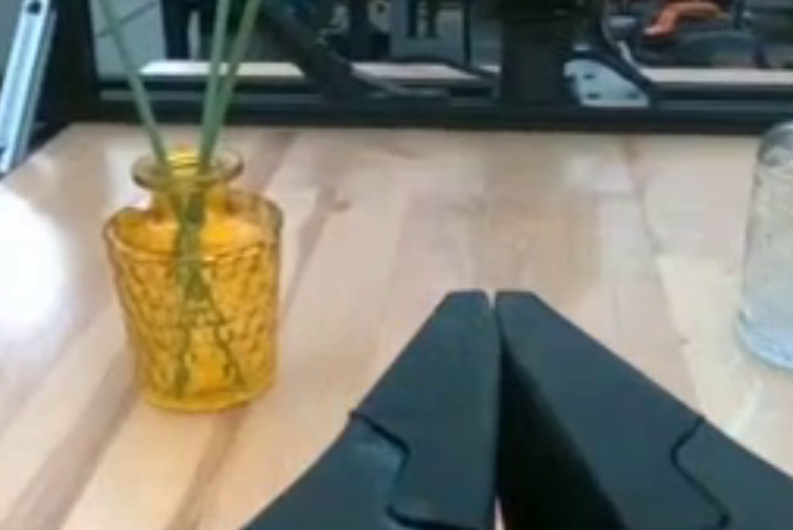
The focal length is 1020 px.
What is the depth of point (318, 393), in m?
0.426
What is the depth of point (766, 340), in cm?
44.6
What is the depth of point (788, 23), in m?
3.865
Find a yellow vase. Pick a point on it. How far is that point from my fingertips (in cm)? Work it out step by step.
Where the fingertips would meet: at (498, 328), depth ~ 10.9 cm
Yellow vase: at (195, 246), depth ~ 40.2 cm
Forward = object depth - fingertip depth = 40.2 - 10.9 = 29.3 cm
Right of the fingertips ~ -9.1 cm
Down from the fingertips ~ 1.8 cm
Distance = sqrt(forward**2 + right**2 + down**2) = sqrt(29.3**2 + (-9.1)**2 + 1.8**2) = 30.7 cm
